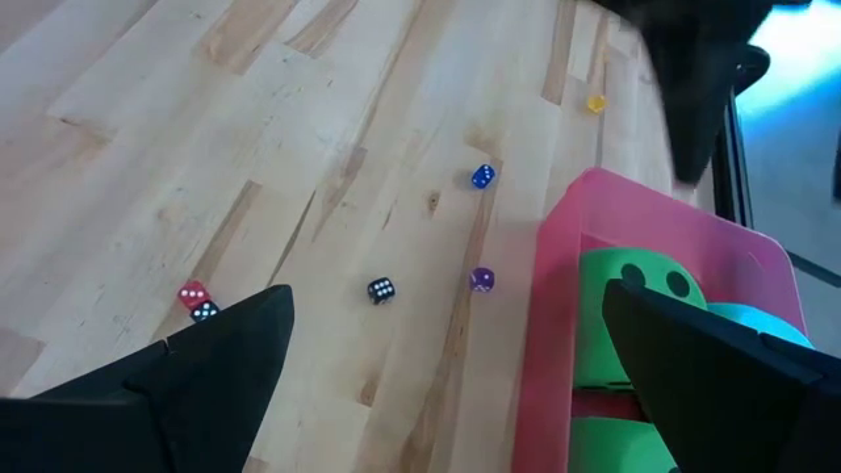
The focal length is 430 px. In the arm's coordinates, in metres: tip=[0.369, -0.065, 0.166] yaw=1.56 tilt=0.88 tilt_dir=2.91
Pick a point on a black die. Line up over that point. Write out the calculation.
Black die: at (381, 288)
Where the gripper would land: (358, 398)
Offset right in the image ≈ 0.008 m
Offset up in the image ≈ 0.065 m
Image right, in the arm's axes = (cos(yaw), sin(yaw)) = (cos(1.56), sin(1.56)) = (0.011, 1.000)
Image up, in the arm's axes = (-sin(yaw), cos(yaw)) = (-1.000, 0.011)
Move = offset right × image right + offset up × image up = 0.008 × (0.011, 1.000) + 0.065 × (-1.000, 0.011) = (-0.065, 0.009) m
Target = tip + move = (0.369, -0.065) + (-0.065, 0.009) = (0.304, -0.056) m
Distance to move = √((-0.065)² + 0.009²) = 0.066 m
Lined up to begin with (within 0.02 m)? 0.066 ≥ 0.02, so no
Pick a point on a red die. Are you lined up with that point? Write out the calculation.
Red die: at (193, 294)
Where the gripper would land: (358, 398)
Offset right in the image ≈ -0.101 m
Offset up in the image ≈ 0.050 m
Image right, in the arm's axes = (cos(yaw), sin(yaw)) = (cos(1.56), sin(1.56)) = (0.011, 1.000)
Image up, in the arm's axes = (-sin(yaw), cos(yaw)) = (-1.000, 0.011)
Move = offset right × image right + offset up × image up = -0.101 × (0.011, 1.000) + 0.050 × (-1.000, 0.011) = (-0.051, -0.100) m
Target = tip + move = (0.369, -0.065) + (-0.051, -0.100) = (0.318, -0.165) m
Distance to move = √((-0.051)² + (-0.100)²) = 0.112 m
Lined up (within 0.02 m)? 0.112 ≥ 0.02, so no
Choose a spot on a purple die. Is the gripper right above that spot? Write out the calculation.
Purple die: at (482, 280)
Where the gripper would land: (358, 398)
Offset right in the image ≈ 0.081 m
Offset up in the image ≈ 0.081 m
Image right, in the arm's axes = (cos(yaw), sin(yaw)) = (cos(1.56), sin(1.56)) = (0.011, 1.000)
Image up, in the arm's axes = (-sin(yaw), cos(yaw)) = (-1.000, 0.011)
Move = offset right × image right + offset up × image up = 0.081 × (0.011, 1.000) + 0.081 × (-1.000, 0.011) = (-0.080, 0.082) m
Target = tip + move = (0.369, -0.065) + (-0.080, 0.082) = (0.289, 0.017) m
Distance to move = √((-0.080)² + 0.082²) = 0.115 m
Lined up (within 0.02 m)? 0.115 ≥ 0.02, so no
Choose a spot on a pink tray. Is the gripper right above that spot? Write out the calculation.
Pink tray: at (611, 212)
Where the gripper would land: (358, 398)
Offset right in the image ≈ 0.183 m
Offset up in the image ≈ 0.141 m
Image right, in the arm's axes = (cos(yaw), sin(yaw)) = (cos(1.56), sin(1.56)) = (0.011, 1.000)
Image up, in the arm's axes = (-sin(yaw), cos(yaw)) = (-1.000, 0.011)
Move = offset right × image right + offset up × image up = 0.183 × (0.011, 1.000) + 0.141 × (-1.000, 0.011) = (-0.139, 0.185) m
Target = tip + move = (0.369, -0.065) + (-0.139, 0.185) = (0.230, 0.120) m
Distance to move = √((-0.139)² + 0.185²) = 0.231 m
Lined up (within 0.02 m)? 0.231 ≥ 0.02, so no
